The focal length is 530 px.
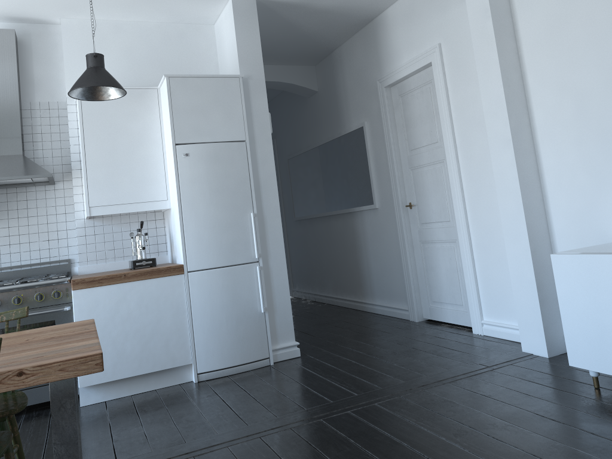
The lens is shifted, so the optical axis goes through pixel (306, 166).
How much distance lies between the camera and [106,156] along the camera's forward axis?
13.8ft

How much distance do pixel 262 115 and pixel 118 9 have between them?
155 cm

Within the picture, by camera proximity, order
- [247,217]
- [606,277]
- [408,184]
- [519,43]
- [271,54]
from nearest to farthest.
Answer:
[606,277] → [519,43] → [247,217] → [408,184] → [271,54]

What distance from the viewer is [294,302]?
744cm

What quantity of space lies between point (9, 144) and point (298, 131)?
4.00 meters

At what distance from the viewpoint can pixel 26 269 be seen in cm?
431

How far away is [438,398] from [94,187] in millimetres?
2917

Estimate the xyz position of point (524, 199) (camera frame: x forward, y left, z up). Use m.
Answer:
(3.60, -1.49, -0.23)

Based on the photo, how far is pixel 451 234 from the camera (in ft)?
15.3

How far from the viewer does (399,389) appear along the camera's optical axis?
3191mm

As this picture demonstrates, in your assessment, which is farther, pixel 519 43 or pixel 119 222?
pixel 119 222

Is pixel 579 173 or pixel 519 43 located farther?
pixel 519 43

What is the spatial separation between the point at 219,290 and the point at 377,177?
230 cm

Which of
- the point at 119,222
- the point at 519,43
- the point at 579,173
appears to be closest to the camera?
the point at 579,173

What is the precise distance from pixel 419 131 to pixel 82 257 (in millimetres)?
3201

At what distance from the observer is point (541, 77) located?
3.62 metres

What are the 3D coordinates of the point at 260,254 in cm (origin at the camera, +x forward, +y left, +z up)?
(426, 37, -71)

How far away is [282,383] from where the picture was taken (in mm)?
3626

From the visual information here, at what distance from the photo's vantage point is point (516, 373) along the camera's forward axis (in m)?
3.24

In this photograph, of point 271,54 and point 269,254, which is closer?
point 269,254

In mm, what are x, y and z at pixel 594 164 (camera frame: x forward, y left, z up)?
(3294, -1809, 17)

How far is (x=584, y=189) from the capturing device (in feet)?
11.1

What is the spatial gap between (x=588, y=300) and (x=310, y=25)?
3.75 metres
